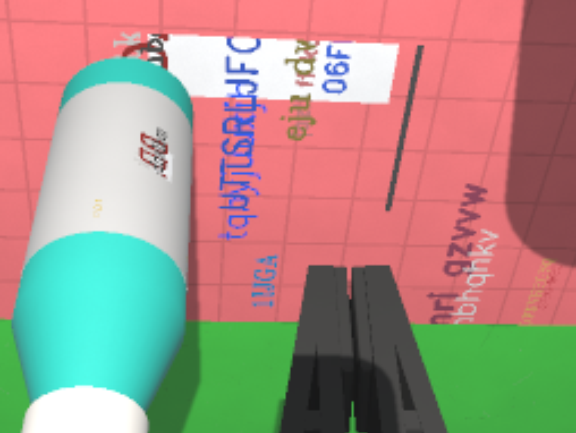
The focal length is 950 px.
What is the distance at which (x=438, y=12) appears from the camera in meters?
0.31

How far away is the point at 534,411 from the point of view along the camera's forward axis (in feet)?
1.54

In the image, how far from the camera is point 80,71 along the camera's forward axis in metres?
0.32

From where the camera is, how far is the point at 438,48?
32.2 centimetres

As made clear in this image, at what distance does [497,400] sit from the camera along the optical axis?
1.513ft

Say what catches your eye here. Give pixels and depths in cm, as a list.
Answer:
- bottle [103, 279]: 24.4 cm
